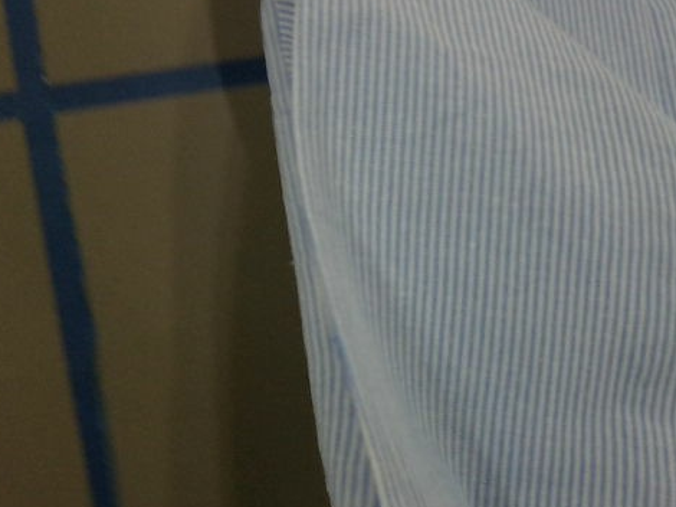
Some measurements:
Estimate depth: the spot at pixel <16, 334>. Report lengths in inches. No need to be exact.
8 inches.
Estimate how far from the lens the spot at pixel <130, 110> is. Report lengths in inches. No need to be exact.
9 inches.
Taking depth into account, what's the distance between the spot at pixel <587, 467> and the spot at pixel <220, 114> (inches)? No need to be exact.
6 inches.
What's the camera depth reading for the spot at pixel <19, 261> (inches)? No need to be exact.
8 inches.
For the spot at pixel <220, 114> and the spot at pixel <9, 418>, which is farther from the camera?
The spot at pixel <220, 114>.
